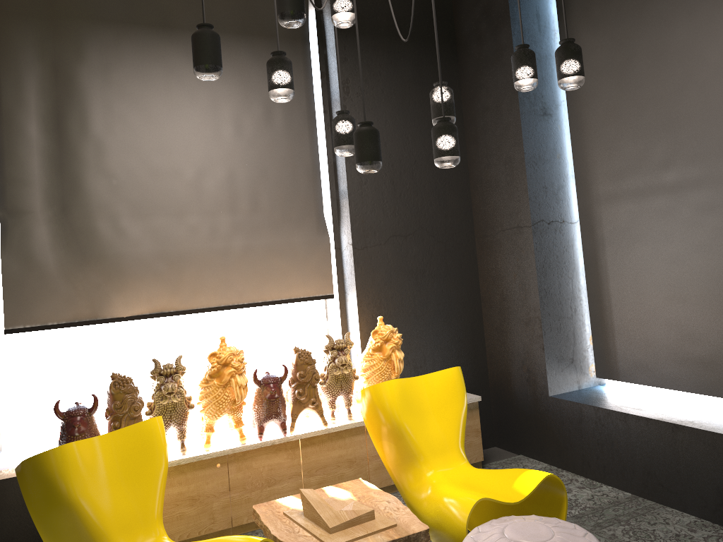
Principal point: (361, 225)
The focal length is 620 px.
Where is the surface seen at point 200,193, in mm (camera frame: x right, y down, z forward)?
(-1124, -229, 4372)

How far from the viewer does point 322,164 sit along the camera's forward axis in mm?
4905

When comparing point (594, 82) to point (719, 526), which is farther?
point (594, 82)

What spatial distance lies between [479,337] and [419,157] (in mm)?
1526

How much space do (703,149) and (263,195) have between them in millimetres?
2896

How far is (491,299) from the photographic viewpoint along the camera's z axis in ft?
16.2

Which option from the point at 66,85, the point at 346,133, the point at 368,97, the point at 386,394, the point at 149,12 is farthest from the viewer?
the point at 368,97

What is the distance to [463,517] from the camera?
281 cm

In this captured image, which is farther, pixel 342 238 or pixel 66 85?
pixel 342 238

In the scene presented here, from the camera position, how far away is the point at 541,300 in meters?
4.46

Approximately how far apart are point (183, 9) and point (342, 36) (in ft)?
3.83

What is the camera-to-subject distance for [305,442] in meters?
3.89

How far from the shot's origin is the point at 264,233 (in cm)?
454

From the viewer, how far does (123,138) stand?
4167 millimetres

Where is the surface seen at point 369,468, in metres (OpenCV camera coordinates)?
(0.05, 1.58, 4.07)

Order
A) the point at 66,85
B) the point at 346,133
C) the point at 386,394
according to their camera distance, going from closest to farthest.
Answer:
the point at 346,133 → the point at 386,394 → the point at 66,85

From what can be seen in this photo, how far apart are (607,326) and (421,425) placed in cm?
177

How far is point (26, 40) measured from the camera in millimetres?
3973

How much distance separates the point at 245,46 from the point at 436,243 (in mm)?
2084

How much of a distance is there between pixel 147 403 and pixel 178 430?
241mm

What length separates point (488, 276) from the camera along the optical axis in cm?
496

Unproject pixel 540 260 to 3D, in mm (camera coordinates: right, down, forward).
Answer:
(1284, 251, 4481)

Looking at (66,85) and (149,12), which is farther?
(149,12)
